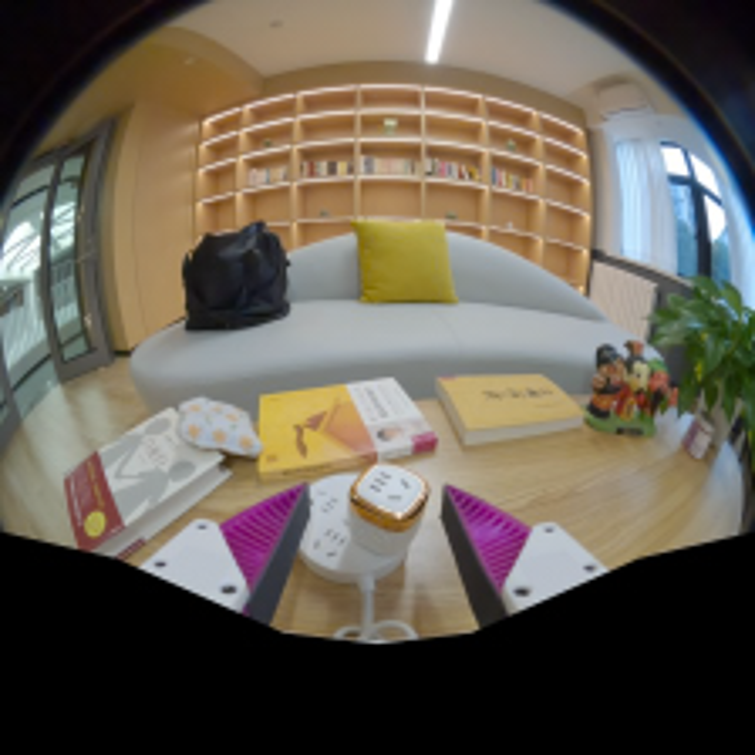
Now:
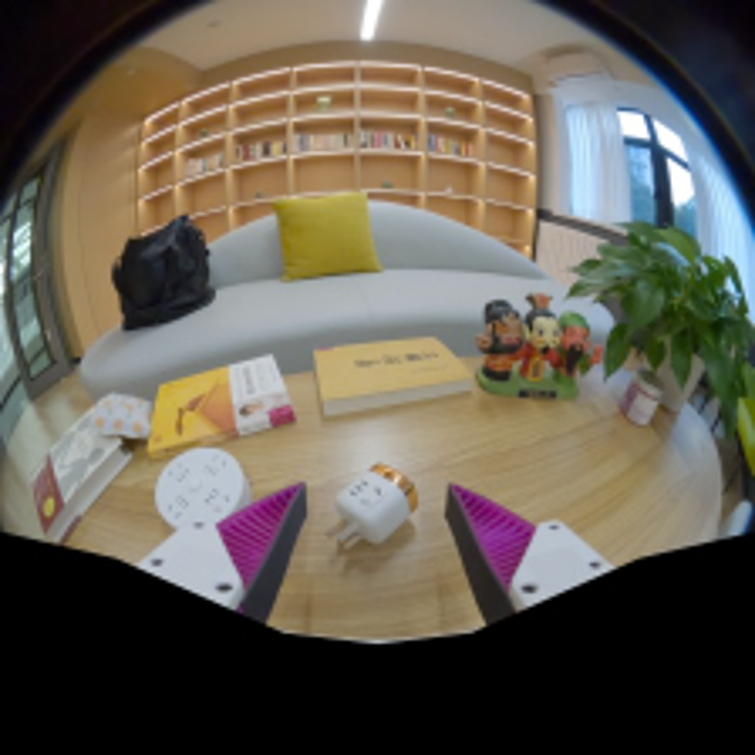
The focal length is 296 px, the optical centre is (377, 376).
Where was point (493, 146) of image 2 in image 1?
[551, 183]
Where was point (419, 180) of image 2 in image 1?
[482, 213]
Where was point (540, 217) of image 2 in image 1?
[594, 257]
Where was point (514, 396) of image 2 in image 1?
[613, 432]
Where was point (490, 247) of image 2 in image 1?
[557, 287]
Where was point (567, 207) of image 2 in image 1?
[619, 247]
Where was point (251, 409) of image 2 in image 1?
[389, 433]
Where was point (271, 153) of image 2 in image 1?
[337, 172]
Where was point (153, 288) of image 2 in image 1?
[228, 291]
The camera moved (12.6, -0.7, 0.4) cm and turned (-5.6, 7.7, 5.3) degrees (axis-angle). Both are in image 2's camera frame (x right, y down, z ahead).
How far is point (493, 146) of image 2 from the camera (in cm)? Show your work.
Same point in image 1: (551, 183)
Lens distortion: too large to triangulate
Depth ≈ 207.7 cm
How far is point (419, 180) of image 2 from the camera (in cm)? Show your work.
Same point in image 1: (482, 213)
Lens distortion: too large to triangulate
Depth ≈ 214.8 cm
